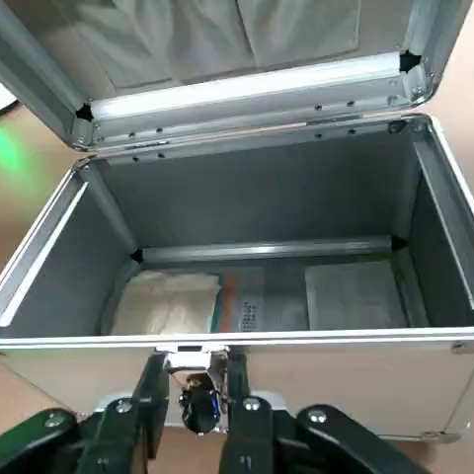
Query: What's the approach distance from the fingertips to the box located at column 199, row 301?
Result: Ignoring sideways offset, the box located at column 199, row 301 is ahead of the fingertips along the approach axis by 15.5 centimetres.
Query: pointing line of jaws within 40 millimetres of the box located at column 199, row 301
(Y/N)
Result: Y
